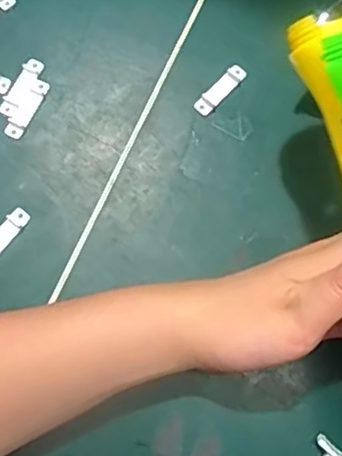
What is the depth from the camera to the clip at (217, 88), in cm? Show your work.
Edge pixels: (197, 112), (242, 68)
Actual span parallel to the image plane ≈ 3.6 cm
Span in the image = sqrt((242 - 197)^2 + (112 - 68)^2) = 63 px
Focal length ≈ 610 px
Depth = focal length * actual span / span in the image = 610 * 3.6 / 63 = 34.9 cm
